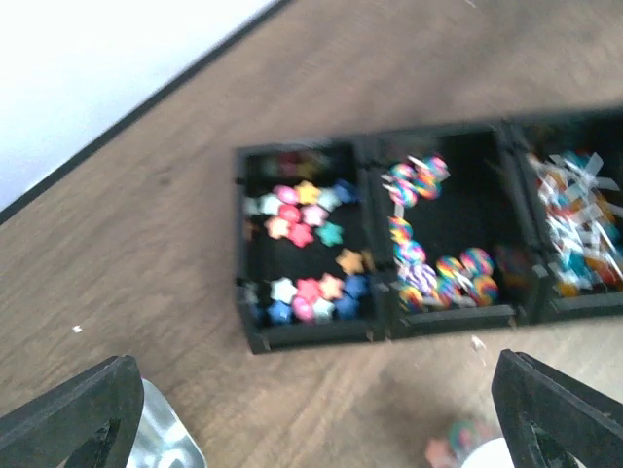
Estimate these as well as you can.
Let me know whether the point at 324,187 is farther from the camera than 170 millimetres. Yes
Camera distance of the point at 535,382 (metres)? 0.077 metres
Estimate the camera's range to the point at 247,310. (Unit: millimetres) 307 millimetres
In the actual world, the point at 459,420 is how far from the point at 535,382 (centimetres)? 29.9 centimetres
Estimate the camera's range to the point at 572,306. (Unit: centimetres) 31.0 centimetres
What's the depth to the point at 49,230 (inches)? 16.7 inches
